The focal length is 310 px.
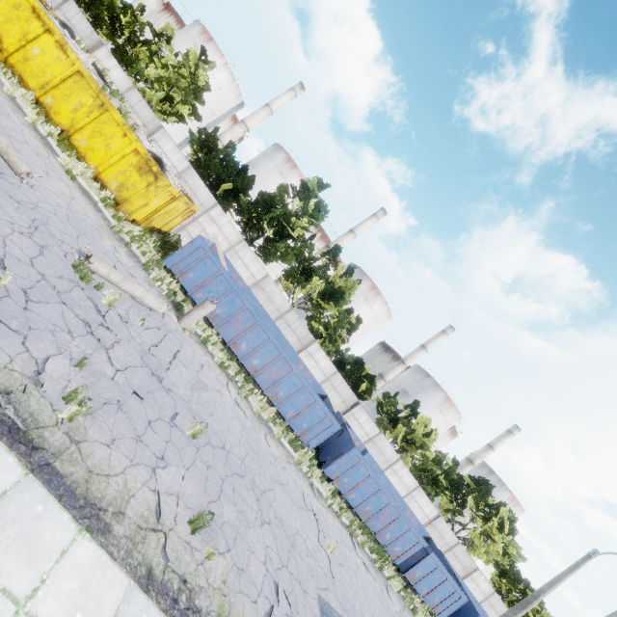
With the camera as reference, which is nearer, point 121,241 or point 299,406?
point 121,241

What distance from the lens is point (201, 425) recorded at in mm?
8359

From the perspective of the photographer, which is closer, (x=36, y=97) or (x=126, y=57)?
(x=36, y=97)

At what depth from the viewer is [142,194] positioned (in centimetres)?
1348

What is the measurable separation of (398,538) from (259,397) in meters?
11.2

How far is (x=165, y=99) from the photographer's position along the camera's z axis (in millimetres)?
20531

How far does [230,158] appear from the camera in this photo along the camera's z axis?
2545cm

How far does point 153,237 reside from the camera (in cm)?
1486

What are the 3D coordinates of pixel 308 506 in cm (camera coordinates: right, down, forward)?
(2, 746, 1161)

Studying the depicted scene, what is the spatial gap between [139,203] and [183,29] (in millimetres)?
52840

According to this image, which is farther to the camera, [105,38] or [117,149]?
[105,38]

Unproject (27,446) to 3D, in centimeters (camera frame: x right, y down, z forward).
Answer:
(-376, 185, 412)

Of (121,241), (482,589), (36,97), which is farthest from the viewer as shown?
(482,589)

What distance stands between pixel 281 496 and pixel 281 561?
2.44 meters

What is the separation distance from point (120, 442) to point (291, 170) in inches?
1987

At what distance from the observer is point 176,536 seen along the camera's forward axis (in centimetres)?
537

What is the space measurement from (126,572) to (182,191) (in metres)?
18.2

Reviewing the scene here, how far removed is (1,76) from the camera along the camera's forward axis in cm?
1102

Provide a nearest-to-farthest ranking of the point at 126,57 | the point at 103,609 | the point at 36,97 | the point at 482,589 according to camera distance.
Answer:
the point at 103,609, the point at 36,97, the point at 126,57, the point at 482,589

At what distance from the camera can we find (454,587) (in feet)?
57.1

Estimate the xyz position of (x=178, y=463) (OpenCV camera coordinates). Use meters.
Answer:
(-2.79, 3.33, 6.64)

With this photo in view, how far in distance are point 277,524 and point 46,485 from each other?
6.54 metres

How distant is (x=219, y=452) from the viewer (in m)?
8.40
